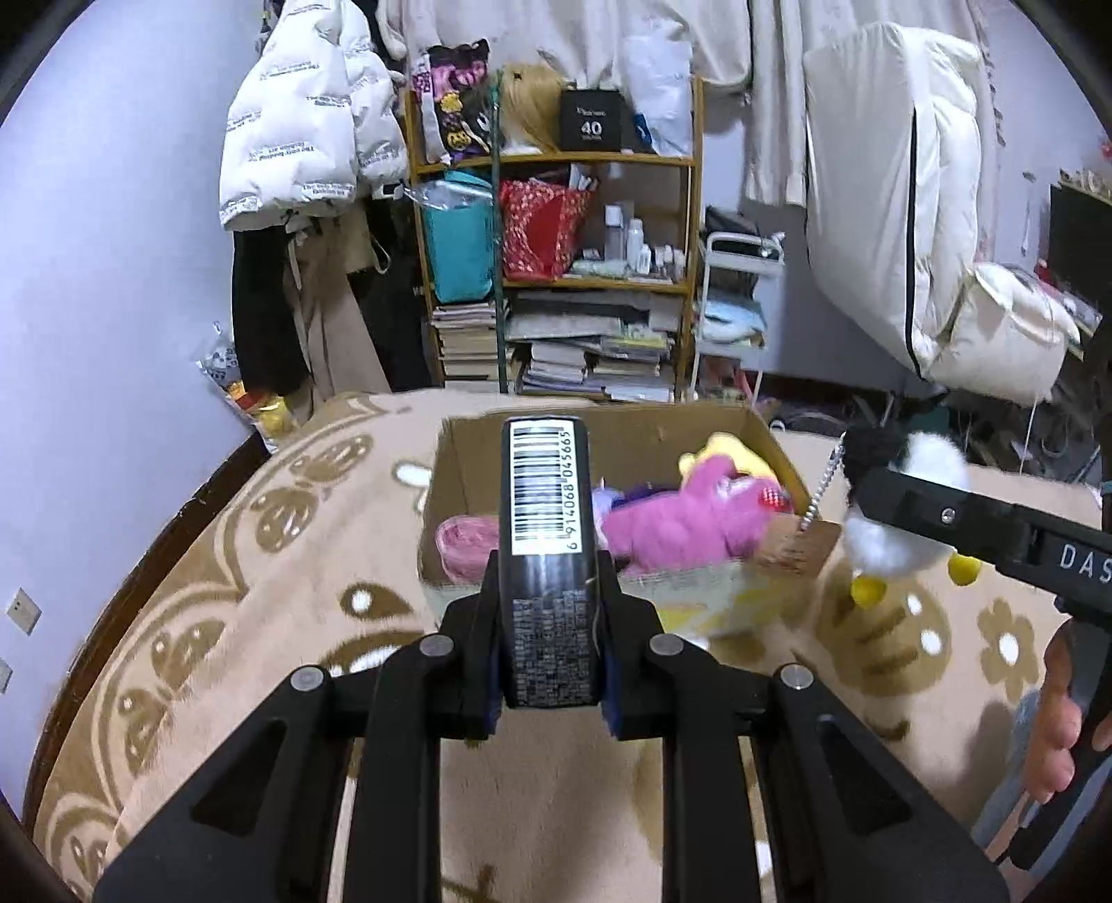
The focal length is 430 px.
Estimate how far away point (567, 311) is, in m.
1.101
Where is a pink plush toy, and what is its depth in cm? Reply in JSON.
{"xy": [682, 522], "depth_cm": 21.7}
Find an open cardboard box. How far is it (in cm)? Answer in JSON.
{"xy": [765, 438], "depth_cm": 29.6}
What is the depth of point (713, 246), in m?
0.853
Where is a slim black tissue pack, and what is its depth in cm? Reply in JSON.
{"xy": [550, 556], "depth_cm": 8.3}
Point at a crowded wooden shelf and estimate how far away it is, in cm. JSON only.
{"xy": [557, 278], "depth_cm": 99.1}
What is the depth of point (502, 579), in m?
0.083
